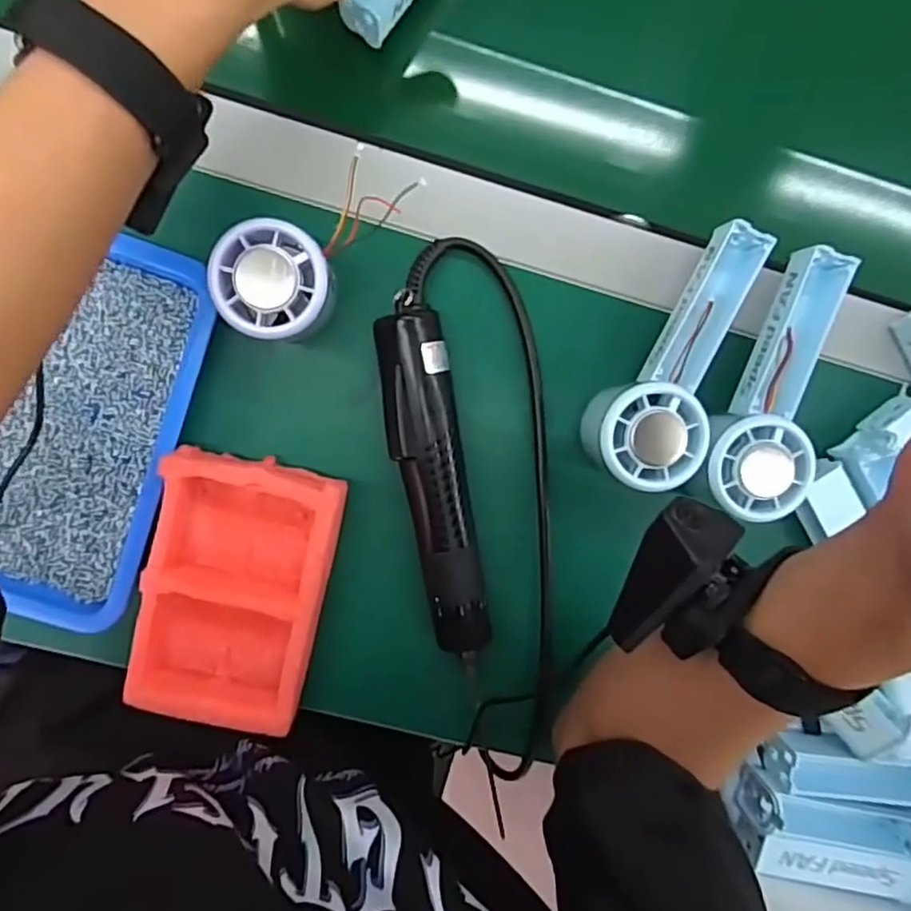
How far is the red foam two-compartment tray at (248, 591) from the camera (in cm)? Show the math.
Edge pixels: (265, 458), (212, 726)
Physical size across the line of sight ≈ 15.6 cm
Size in the image = √((265 − 212)² + (726 − 458)²) = 273 px
Focal length ≈ 640 px
Depth = focal length × physical size / size in the image = 640 × 15.6 / 273 = 36.6 cm
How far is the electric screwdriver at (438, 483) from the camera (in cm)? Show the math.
Edge pixels: (410, 292), (472, 679)
Physical size across the line of sight ≈ 22.6 cm
Size in the image = √((472 − 410)² + (679 − 292)²) = 392 px
Depth = focal length × physical size / size in the image = 640 × 22.6 / 392 = 36.9 cm
